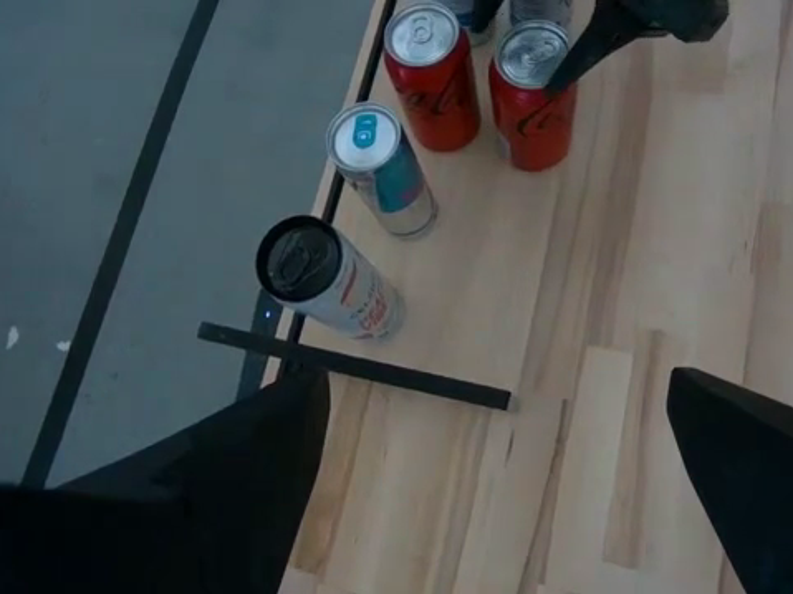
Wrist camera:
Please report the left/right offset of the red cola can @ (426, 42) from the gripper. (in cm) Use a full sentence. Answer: The off-center distance of the red cola can @ (426, 42) from the gripper centerline is 4.0 cm left.
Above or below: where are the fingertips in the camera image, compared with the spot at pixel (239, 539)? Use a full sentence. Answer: In the camera image, the fingertips are above the spot at pixel (239, 539).
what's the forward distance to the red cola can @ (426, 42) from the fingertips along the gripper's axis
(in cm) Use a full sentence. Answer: Along the gripper's pointing direction, the red cola can @ (426, 42) lies ahead of the fingertips by 32.6 cm.
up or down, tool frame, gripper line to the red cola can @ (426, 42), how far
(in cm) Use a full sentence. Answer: Measured in the wrist cam image, the red cola can @ (426, 42)'s vertical distance from the end effector's aim line is 10.1 cm up.
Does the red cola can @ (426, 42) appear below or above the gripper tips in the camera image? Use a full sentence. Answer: The red cola can @ (426, 42) appears above the gripper tips in the camera image.
